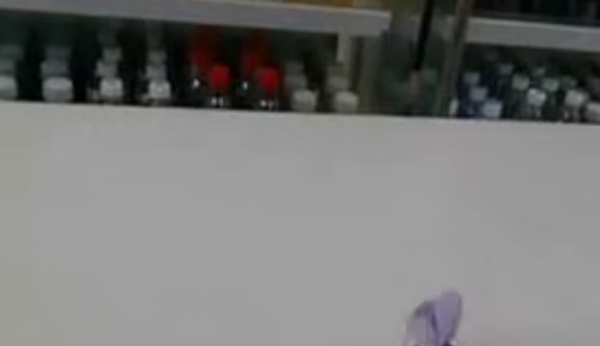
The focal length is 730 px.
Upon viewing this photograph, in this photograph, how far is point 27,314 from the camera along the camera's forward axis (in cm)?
36.0

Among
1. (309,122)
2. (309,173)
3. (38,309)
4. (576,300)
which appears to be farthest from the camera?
(309,122)

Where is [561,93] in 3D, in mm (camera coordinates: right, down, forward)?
(487, -148, 1311)

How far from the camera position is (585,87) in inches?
55.14

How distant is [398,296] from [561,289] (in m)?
0.106

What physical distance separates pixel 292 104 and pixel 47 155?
27.21 inches

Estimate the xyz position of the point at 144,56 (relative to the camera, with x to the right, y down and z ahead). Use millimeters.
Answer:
(-244, -186, 1209)

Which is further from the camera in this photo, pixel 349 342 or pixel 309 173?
pixel 309 173

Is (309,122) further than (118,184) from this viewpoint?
Yes

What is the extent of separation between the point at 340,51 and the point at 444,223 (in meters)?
0.884

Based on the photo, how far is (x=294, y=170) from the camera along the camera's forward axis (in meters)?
0.505

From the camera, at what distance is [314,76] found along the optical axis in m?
1.271

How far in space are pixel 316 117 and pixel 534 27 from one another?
71.2 cm

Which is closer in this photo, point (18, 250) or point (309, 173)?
point (18, 250)

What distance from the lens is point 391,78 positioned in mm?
1125

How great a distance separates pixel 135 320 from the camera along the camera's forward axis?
362mm

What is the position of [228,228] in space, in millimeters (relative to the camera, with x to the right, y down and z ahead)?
(-41, 33, 438)

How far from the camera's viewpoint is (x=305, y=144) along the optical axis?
0.542 meters

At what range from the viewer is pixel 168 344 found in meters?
0.351

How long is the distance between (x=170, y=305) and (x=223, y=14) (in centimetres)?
73.7

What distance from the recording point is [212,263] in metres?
0.408

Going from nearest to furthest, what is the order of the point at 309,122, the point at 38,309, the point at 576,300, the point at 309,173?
the point at 38,309 < the point at 576,300 < the point at 309,173 < the point at 309,122

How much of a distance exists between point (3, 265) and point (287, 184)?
7.05 inches
